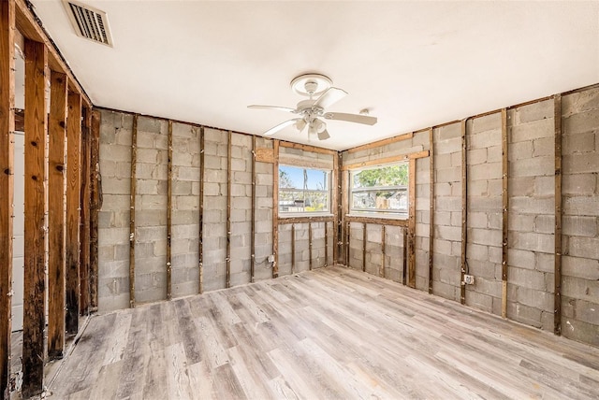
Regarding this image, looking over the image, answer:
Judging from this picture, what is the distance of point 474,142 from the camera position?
3242mm

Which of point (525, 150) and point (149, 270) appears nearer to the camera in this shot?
point (525, 150)

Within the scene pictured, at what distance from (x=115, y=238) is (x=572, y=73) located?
5145 mm

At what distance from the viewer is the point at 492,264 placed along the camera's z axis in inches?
120

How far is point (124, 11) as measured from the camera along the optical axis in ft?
4.89

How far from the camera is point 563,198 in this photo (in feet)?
8.37

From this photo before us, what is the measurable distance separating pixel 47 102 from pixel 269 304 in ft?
9.87

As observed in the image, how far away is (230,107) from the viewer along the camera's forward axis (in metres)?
2.97

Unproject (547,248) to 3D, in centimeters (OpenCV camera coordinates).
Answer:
(272, 53, 265)

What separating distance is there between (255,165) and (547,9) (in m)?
3.61

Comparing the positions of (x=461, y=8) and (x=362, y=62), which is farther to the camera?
(x=362, y=62)

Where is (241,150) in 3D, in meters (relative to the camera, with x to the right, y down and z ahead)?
(-0.99, -0.83, 4.07)

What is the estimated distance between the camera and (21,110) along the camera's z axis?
2553 millimetres

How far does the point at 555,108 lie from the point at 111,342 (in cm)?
516

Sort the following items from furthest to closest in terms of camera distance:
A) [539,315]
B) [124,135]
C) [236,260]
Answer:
[236,260]
[124,135]
[539,315]

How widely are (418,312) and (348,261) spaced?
2145mm

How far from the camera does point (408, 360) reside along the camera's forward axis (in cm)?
215

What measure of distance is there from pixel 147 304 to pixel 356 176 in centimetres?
424

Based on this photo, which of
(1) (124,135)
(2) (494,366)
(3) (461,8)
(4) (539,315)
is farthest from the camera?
(1) (124,135)

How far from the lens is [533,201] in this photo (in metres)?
2.74

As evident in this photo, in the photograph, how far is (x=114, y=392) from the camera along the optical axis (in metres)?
1.78

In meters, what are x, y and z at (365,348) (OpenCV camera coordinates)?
(0.64, 1.43, 2.33)

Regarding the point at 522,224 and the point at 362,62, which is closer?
the point at 362,62
